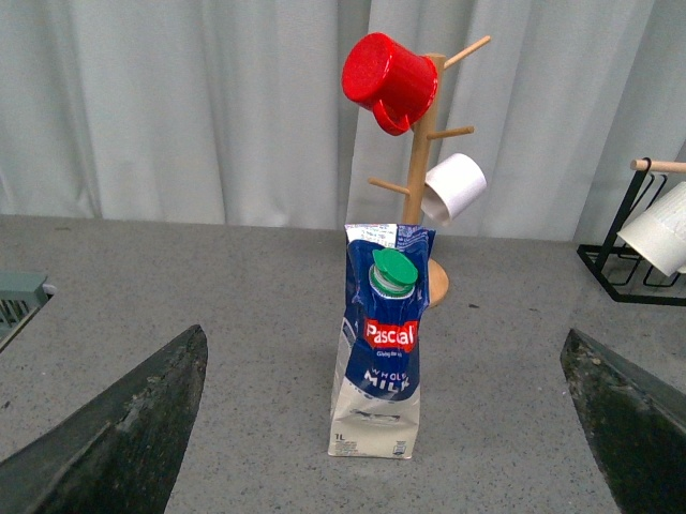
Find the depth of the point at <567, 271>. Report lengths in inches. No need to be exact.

26 inches.

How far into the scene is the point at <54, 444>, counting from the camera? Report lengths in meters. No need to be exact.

0.06 meters.

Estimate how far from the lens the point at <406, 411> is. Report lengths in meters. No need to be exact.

0.32 meters.

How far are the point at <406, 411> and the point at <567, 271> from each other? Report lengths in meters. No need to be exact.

0.45 meters.

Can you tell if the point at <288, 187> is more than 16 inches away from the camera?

Yes.

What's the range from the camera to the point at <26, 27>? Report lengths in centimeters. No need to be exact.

56 centimeters.

